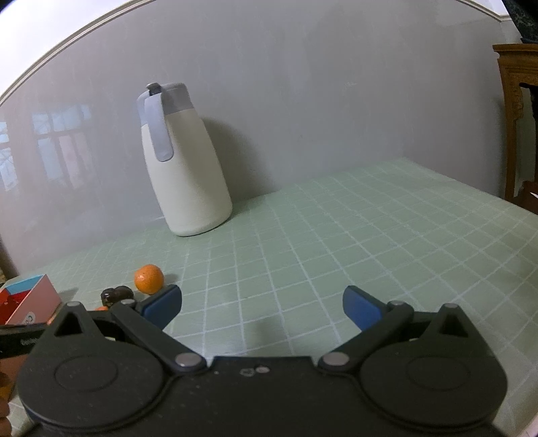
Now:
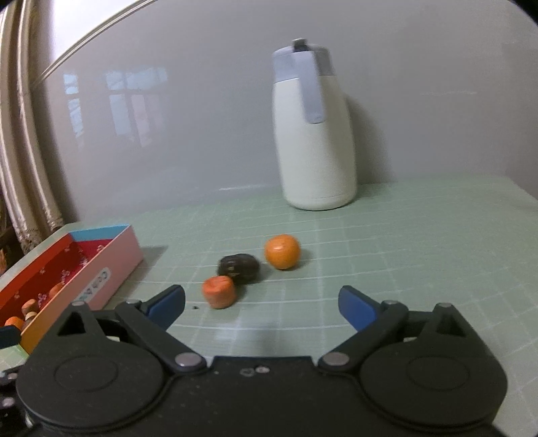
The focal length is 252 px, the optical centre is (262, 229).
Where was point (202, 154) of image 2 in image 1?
[102, 199]
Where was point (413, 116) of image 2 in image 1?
[285, 124]
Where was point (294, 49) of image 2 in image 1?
[150, 93]
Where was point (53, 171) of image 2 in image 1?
out of view
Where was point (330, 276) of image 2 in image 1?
[186, 295]
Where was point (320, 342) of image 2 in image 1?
hidden
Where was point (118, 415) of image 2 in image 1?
on the gripper
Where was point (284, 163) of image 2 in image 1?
[159, 198]
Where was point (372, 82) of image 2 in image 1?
[239, 101]
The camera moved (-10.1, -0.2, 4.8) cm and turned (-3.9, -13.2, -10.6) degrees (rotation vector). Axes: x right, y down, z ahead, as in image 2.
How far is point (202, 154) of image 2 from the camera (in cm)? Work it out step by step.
In image 1: (102, 199)
Lens distortion: too large to triangulate
Depth: about 50.9 cm
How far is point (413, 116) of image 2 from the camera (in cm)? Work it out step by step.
In image 1: (285, 124)
Lens distortion: too large to triangulate
Depth: about 39.0 cm
